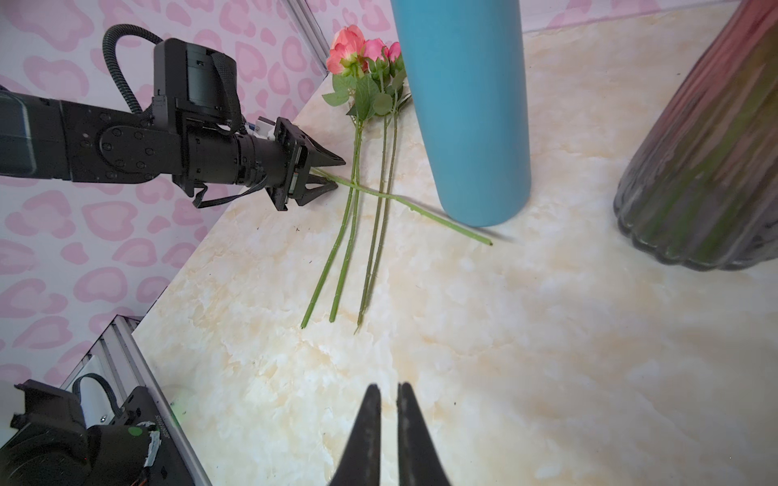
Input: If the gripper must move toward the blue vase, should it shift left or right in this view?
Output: Right.
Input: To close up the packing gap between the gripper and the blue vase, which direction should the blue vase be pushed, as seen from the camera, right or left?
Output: Left.
